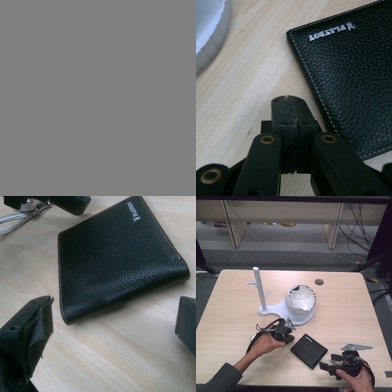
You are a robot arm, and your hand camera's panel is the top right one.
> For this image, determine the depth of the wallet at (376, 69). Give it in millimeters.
122 millimeters.
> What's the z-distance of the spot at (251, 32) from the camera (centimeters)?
Roughly 13.8 centimeters.
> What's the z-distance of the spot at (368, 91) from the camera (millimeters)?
Looks like 117 millimeters.
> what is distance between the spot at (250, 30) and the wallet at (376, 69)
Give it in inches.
Best guess: 3.8 inches.
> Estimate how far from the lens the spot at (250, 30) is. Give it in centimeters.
It's roughly 13.9 centimeters from the lens.
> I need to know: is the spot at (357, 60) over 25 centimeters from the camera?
No.
